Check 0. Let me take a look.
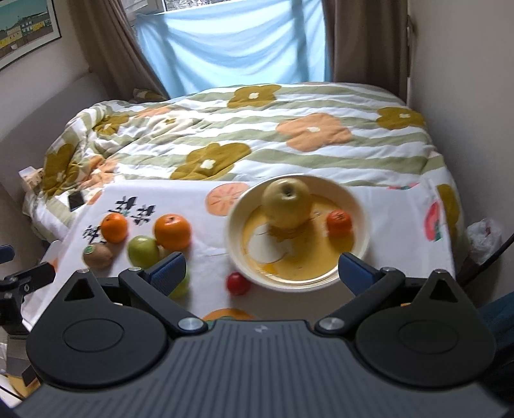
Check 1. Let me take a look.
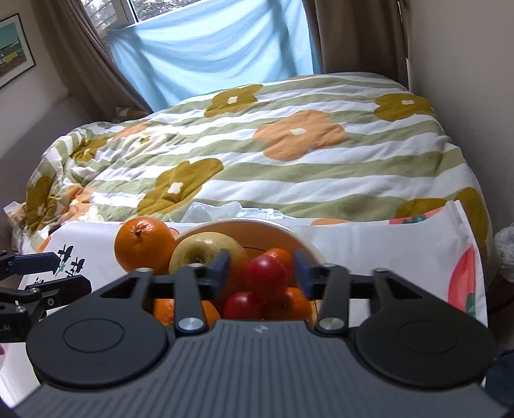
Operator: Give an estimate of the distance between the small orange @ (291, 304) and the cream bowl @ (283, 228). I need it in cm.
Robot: ~8.0 cm
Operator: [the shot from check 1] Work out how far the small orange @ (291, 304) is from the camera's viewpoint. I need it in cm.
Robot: ~15.0 cm
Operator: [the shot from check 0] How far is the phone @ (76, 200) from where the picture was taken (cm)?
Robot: ~82.0 cm
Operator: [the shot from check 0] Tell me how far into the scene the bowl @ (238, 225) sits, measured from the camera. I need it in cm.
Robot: ~35.0 cm
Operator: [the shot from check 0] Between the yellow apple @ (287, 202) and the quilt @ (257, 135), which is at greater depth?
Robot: the quilt
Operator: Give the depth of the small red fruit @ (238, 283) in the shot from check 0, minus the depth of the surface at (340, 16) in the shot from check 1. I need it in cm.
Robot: -60.1 cm
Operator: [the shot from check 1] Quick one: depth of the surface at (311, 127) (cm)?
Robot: ~72.5 cm
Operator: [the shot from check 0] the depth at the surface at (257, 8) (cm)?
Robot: ~116.1 cm
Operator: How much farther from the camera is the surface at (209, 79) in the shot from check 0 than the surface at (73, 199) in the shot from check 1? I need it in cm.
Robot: 67.8 cm
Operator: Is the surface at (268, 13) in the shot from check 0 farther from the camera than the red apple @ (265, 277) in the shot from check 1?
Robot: yes
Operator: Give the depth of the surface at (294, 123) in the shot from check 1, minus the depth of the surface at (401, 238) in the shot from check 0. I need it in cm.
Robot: 45.5 cm
